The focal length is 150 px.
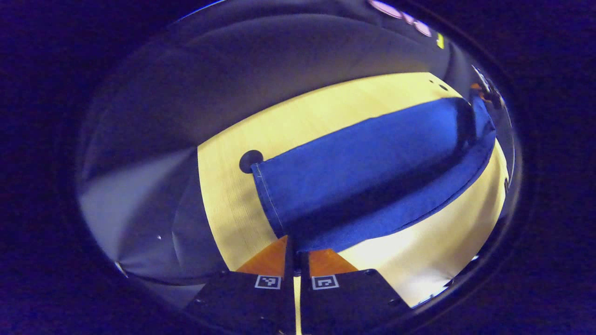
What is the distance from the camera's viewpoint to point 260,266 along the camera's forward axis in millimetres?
78

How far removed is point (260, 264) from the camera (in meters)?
0.08
